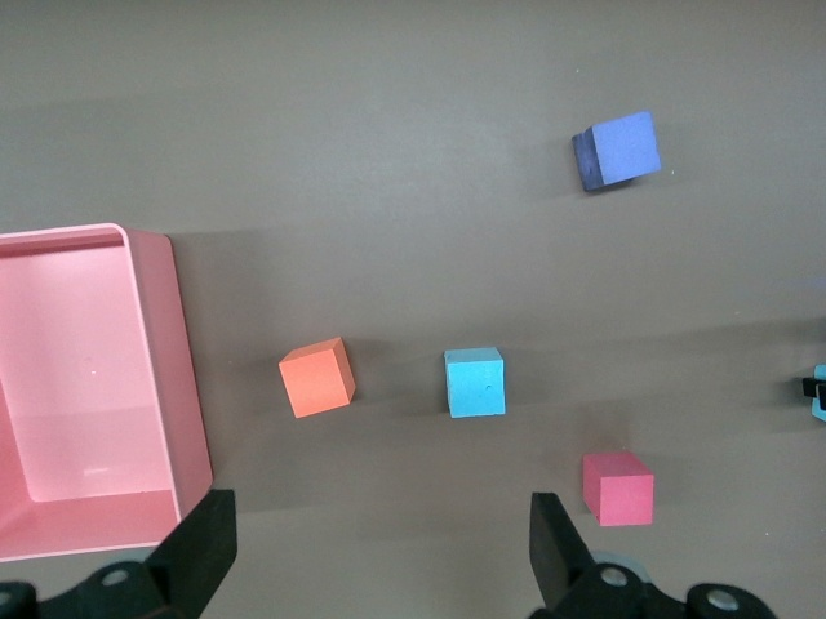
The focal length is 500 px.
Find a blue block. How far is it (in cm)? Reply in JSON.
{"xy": [617, 151], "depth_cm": 48.4}
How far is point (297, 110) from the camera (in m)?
0.532
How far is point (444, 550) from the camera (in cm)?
61.8
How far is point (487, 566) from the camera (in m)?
0.622
